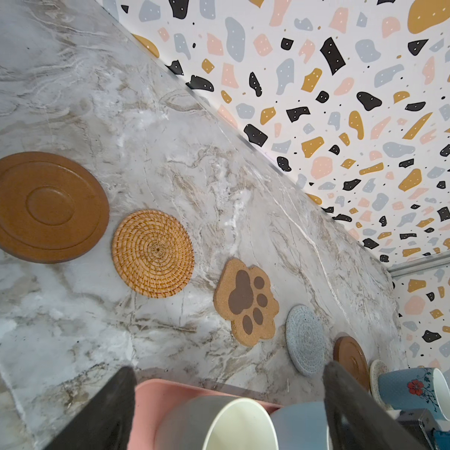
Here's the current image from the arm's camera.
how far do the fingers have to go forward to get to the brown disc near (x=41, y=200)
18.1 cm.
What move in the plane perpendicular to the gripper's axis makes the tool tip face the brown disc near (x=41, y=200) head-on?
18.2 cm to the left / 0.5 cm up.
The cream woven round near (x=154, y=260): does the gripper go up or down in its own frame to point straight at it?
Down.
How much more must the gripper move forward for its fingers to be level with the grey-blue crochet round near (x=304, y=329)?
26.6 cm.
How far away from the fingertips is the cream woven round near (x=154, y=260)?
23.4 cm.
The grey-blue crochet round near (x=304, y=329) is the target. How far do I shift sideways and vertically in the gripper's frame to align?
13.7 cm to the right / 24.6 cm down.
